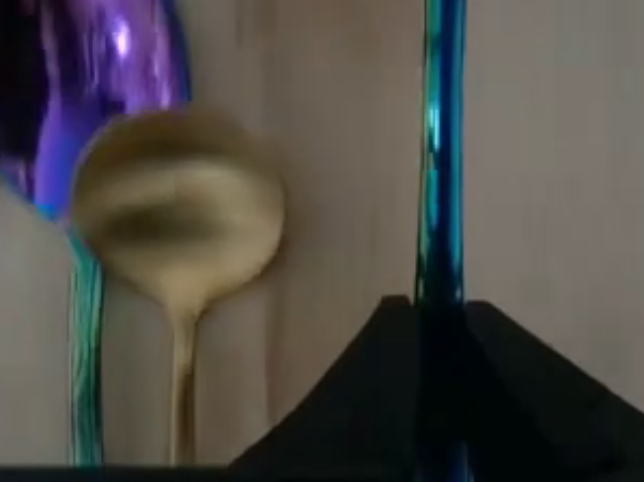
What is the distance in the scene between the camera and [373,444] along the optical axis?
6.3cm

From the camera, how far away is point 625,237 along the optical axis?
14.8 centimetres

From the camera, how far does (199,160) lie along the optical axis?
0.133 meters

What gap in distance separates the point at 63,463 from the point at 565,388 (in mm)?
111

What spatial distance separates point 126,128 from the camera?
0.132 meters

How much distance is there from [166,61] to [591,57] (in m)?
0.090

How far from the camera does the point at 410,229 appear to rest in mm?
148

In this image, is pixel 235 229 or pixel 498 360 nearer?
pixel 498 360

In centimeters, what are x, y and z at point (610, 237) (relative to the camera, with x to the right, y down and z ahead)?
(6.3, -0.1, 14.8)

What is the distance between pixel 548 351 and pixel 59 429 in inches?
4.13

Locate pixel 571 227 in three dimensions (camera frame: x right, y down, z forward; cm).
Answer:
(5.5, -0.3, 14.8)

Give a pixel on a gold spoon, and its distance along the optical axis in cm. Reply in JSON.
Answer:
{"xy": [175, 211], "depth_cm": 13.6}

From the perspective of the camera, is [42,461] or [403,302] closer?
[403,302]

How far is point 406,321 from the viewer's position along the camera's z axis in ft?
0.312

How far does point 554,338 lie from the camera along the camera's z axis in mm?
147

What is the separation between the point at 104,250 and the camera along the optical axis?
0.139 m

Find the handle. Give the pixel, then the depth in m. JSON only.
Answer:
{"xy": [438, 257], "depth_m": 0.095}

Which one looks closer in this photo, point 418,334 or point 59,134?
point 418,334
